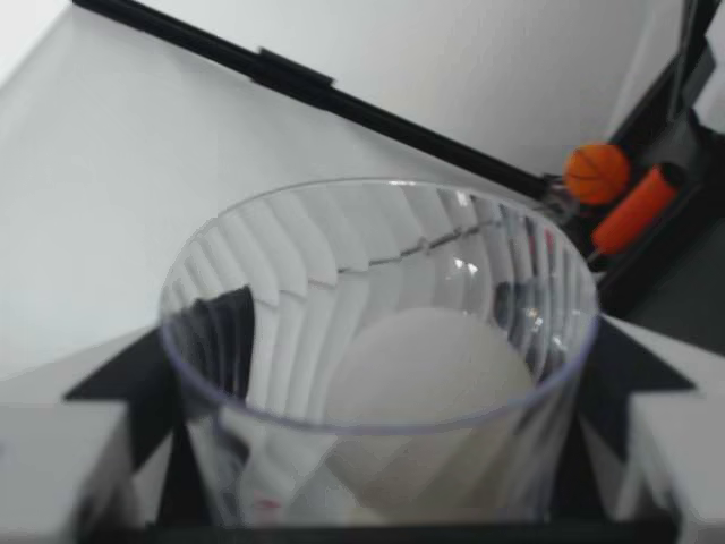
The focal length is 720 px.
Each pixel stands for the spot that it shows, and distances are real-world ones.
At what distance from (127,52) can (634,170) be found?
0.52 meters

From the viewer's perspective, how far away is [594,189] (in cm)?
75.6

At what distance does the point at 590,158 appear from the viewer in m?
0.75

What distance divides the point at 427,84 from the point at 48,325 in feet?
1.49

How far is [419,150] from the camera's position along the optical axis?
807 millimetres

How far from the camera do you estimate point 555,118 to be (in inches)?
32.33

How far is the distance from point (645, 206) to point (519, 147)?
202 millimetres

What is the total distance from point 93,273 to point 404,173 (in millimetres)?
334

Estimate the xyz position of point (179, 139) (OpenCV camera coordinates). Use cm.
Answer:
(-20.1, -12.5, 70.7)

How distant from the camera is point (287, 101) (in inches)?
29.71

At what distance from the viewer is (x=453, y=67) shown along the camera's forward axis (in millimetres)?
780

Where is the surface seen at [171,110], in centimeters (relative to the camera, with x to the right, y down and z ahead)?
(-20.8, -15.4, 70.5)

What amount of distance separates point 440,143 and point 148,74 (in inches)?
12.39

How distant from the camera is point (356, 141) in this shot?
0.78 meters

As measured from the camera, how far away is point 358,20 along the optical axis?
0.75 metres

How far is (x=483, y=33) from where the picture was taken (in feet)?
2.50

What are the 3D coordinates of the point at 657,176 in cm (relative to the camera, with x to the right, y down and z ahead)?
(24.9, -8.4, 65.9)

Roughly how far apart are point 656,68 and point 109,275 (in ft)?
1.98
